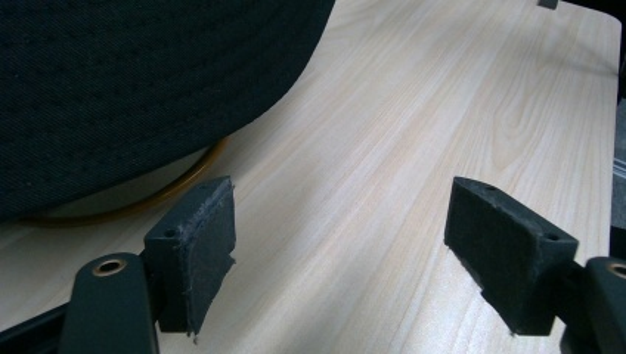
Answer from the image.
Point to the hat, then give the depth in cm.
(133, 89), 10.2 centimetres
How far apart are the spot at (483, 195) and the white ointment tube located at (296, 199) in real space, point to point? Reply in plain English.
This photo doesn't show any white ointment tube.
